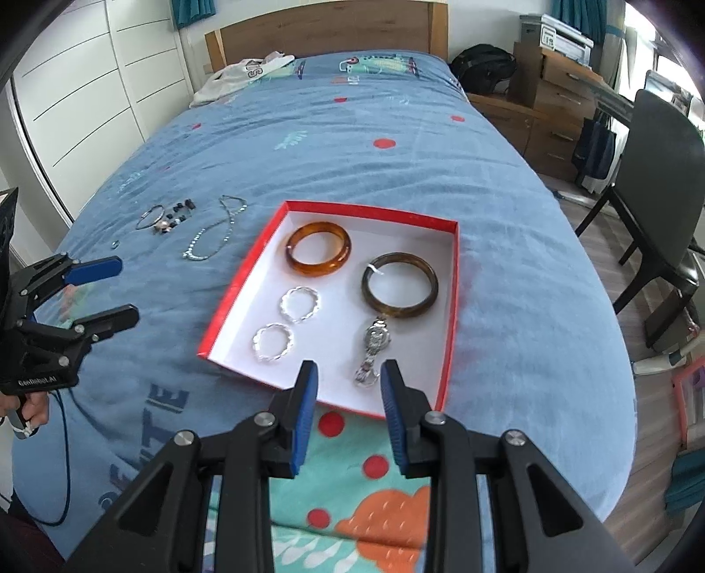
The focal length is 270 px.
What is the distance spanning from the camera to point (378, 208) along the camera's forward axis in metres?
0.279

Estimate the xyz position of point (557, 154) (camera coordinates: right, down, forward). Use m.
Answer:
(1.282, -0.875, 1.112)

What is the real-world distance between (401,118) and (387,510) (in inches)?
28.06

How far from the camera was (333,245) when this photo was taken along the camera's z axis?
30.4cm

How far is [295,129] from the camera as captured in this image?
1.757ft

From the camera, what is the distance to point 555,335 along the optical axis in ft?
0.688

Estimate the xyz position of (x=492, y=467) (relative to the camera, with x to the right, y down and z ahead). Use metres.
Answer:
(0.043, 0.051, 0.060)

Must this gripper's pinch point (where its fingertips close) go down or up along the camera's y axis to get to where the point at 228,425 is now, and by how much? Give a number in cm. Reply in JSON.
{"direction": "down", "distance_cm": 7.6}

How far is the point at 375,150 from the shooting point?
1.432 feet

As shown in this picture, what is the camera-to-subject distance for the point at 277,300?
0.272m

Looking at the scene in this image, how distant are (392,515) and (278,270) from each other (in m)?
0.263

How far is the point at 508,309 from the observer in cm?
23.1

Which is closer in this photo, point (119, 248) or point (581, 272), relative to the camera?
point (581, 272)

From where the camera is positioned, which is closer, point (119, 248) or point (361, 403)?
point (361, 403)

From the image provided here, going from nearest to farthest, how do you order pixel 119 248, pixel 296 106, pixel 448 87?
pixel 119 248
pixel 296 106
pixel 448 87

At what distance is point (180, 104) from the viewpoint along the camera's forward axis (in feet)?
4.235

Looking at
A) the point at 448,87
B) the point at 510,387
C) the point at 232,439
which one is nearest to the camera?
the point at 232,439

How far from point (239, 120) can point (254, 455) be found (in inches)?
34.80

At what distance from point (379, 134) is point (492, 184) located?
26.3cm

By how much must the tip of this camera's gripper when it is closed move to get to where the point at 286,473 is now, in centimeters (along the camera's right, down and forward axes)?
(-1.9, 1.5, -6.4)

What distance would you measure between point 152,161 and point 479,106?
4.991ft

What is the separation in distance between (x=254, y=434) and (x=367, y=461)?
0.143m

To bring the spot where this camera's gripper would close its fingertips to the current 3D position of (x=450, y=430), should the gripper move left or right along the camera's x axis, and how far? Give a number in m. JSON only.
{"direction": "right", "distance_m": 0.029}

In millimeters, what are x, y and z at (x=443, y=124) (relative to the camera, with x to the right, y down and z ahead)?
(228, -419, 531)

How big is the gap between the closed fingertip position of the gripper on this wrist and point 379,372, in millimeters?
97

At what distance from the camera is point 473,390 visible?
0.642ft
